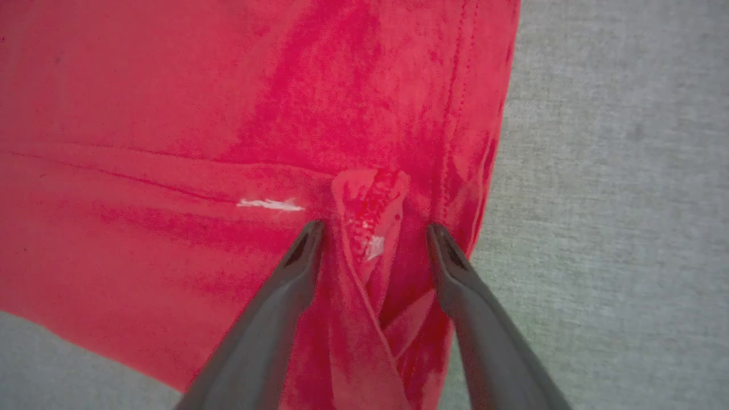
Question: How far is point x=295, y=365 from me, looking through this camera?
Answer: It's 11.0 centimetres away.

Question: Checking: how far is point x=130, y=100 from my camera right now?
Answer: Somewhere near 13.1 centimetres.

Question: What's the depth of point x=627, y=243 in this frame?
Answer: Roughly 9.2 centimetres from the viewpoint.

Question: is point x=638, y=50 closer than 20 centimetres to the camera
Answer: Yes.

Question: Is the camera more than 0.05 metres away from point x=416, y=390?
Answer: Yes.

